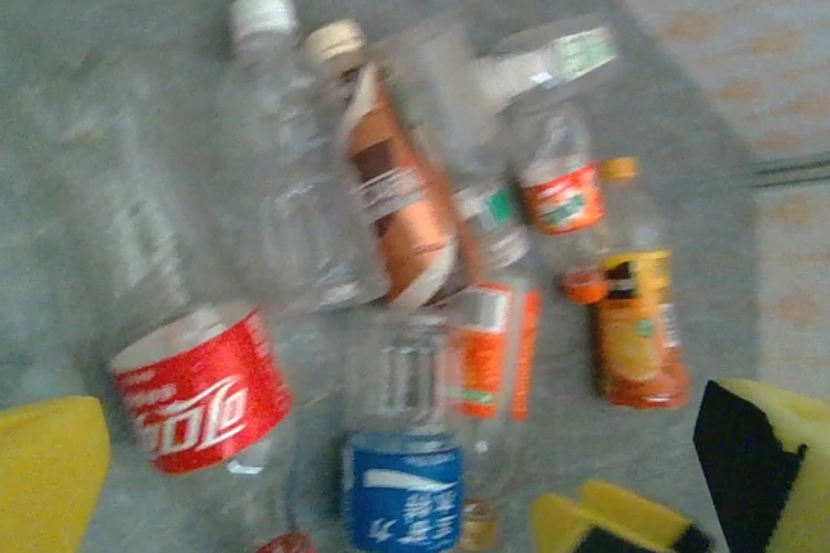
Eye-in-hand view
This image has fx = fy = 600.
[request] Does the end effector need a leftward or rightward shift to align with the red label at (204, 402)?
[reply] left
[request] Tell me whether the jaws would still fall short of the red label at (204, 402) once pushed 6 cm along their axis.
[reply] yes
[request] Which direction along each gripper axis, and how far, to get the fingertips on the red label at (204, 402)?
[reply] left by 7.3 cm, then down by 9.8 cm, then forward by 9.7 cm
